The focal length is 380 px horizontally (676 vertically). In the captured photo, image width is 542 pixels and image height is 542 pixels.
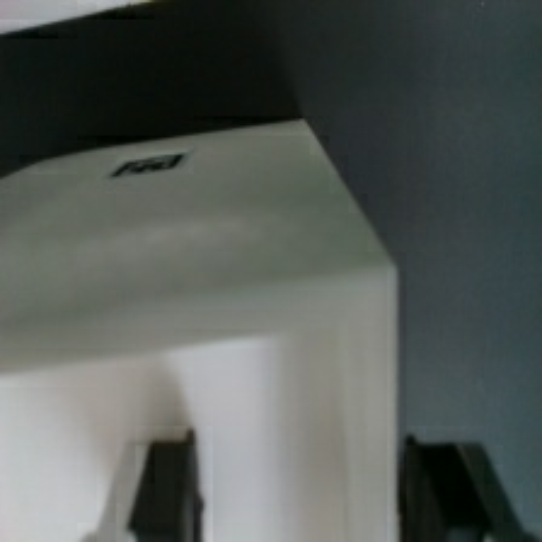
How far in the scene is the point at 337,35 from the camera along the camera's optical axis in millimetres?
163

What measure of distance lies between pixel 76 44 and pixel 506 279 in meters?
0.20

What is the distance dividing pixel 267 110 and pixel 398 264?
73 mm

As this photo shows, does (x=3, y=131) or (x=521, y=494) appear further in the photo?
(x=521, y=494)

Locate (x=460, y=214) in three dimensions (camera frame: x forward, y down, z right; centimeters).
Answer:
(17.7, -1.4, 8.6)

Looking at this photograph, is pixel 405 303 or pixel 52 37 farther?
pixel 405 303

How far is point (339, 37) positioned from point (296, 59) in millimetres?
19

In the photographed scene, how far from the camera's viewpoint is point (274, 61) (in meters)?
0.16

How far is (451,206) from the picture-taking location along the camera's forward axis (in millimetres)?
176

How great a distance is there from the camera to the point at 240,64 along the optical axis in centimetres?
16.3

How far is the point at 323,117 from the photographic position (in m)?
0.17

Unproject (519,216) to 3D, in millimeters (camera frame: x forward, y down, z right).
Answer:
(178, -13, 113)

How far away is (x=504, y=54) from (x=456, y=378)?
0.09m

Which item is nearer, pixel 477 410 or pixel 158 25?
pixel 158 25

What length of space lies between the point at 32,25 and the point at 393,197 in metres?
0.16

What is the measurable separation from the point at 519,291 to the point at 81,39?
0.681 feet

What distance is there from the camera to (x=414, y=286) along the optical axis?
18.2 cm

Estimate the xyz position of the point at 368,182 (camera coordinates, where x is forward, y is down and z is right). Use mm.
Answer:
(173, -21, 43)

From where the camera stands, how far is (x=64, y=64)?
0.16m

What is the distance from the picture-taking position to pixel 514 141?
172mm

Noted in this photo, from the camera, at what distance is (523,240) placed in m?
0.18
